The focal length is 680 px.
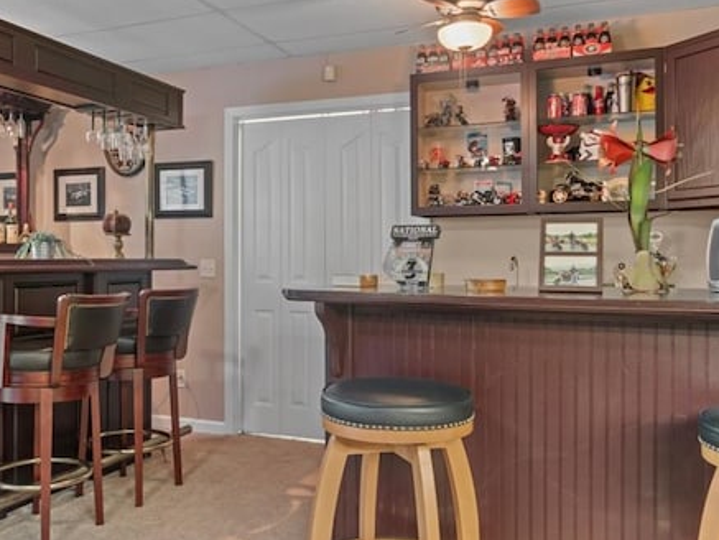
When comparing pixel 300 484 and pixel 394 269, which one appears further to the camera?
pixel 300 484

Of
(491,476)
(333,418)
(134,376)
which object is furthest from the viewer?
(134,376)

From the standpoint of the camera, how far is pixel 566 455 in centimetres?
208

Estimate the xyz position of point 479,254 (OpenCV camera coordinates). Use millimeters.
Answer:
(697, -93, 4047)

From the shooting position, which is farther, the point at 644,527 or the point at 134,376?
the point at 134,376

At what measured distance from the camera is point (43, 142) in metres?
4.92

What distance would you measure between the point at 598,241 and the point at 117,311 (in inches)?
73.1

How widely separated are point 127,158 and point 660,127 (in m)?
3.28

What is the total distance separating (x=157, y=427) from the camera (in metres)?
4.74

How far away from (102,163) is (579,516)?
402 centimetres

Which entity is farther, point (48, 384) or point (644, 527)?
point (48, 384)

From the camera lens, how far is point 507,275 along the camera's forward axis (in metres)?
3.98

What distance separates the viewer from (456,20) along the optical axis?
117 inches

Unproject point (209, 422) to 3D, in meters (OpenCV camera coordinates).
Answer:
(-1.03, 1.04, 4.58)

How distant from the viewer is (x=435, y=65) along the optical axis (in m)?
3.90

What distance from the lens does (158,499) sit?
10.4 feet

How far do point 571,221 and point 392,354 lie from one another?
723 millimetres

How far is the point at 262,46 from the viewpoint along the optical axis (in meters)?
4.16

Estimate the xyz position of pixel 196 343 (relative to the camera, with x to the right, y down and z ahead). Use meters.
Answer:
(-1.12, 0.50, 4.60)

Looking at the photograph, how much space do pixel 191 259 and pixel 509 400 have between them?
9.90 feet

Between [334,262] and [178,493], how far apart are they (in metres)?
1.74

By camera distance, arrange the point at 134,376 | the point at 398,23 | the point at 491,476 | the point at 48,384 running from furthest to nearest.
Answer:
the point at 398,23, the point at 134,376, the point at 48,384, the point at 491,476

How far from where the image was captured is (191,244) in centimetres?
462
